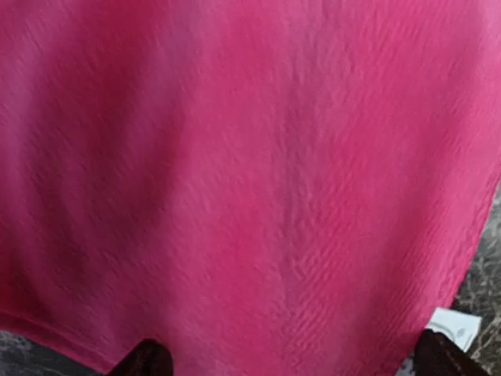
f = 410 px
1. From the camera's view, to reach the pink towel @ (229, 92), which way must the small white tag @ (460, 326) travel horizontally?
left
2. To drag the small white tag across to the pink towel @ (229, 92), does it go up or down in the image?
up
3. Can you tell me whether moving the gripper 0.5 inches forward would bring its fingertips beyond the pink towel @ (229, 92)?
nope
